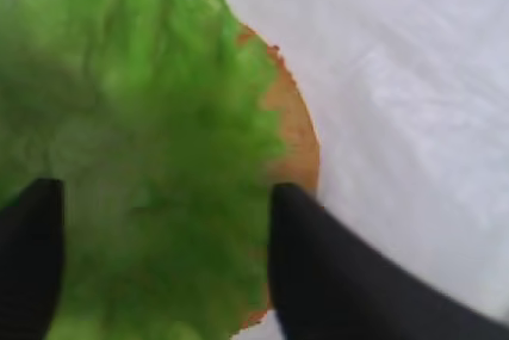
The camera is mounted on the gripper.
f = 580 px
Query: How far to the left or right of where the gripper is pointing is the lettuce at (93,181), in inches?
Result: 0.8 in left
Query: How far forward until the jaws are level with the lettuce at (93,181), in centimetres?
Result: About 3.1 cm
